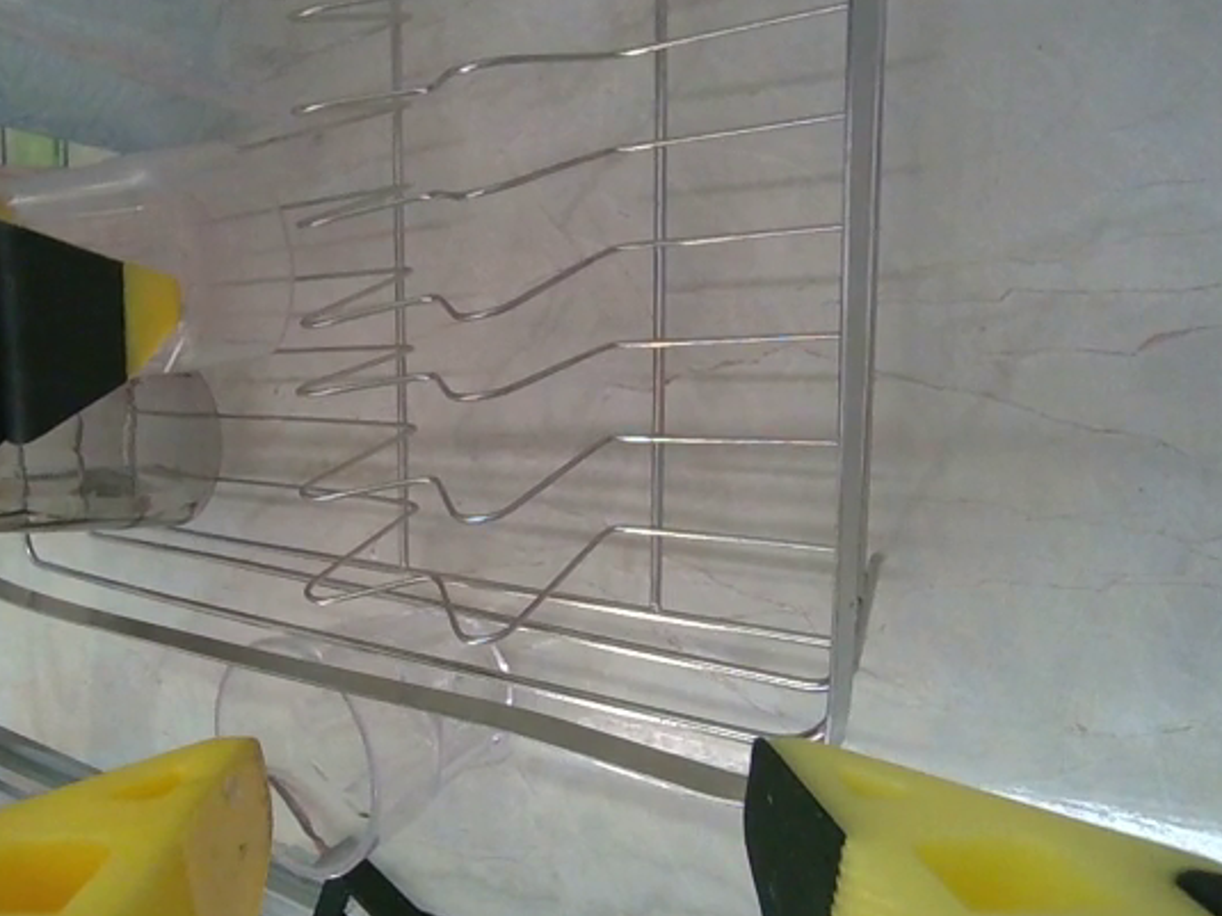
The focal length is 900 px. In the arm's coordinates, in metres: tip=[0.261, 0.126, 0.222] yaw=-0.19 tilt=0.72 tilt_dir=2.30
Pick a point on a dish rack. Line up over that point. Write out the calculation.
Dish rack: pixel (547, 448)
Where the gripper would land: (915, 532)
Offset right in the picture ~ -0.131 m
Offset up in the picture ~ 0.023 m
Picture right, in the arm's axes = (cos(yaw), sin(yaw)) = (cos(-0.19), sin(-0.19)) = (0.982, -0.189)
Picture up, in the arm's axes = (-sin(yaw), cos(yaw)) = (0.189, 0.982)
Move = offset right * picture right + offset up * picture up = -0.131 * (0.982, -0.189) + 0.023 * (0.189, 0.982) = (-0.124, 0.047) m
Goal = tip + move = (0.261, 0.126) + (-0.124, 0.047) = (0.137, 0.173) m
Length of the move = sqrt((-0.124)**2 + 0.047**2) = 0.133 m
Lined up before moving (within 0.02 m)? 0.133 >= 0.02, so no
